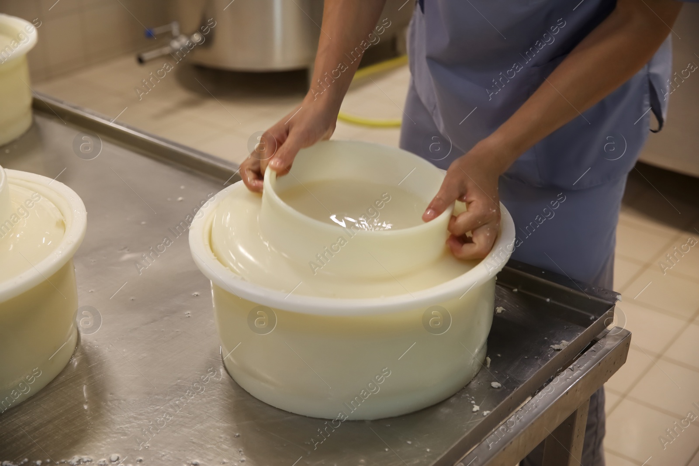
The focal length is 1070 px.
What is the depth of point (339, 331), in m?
0.809
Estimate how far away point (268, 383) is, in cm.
85.8
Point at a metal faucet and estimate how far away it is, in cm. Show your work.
Pixel: (173, 43)
Endpoints: (136, 55), (198, 32)
Size in the image = sqrt((198 - 136)**2 + (55 - 32)**2) = 66 px
Physical size ~ 15.0 cm
Distance = focal length * physical size / size in the image = 1070 * 15.0 / 66 = 243.2 cm
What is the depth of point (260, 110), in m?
2.410
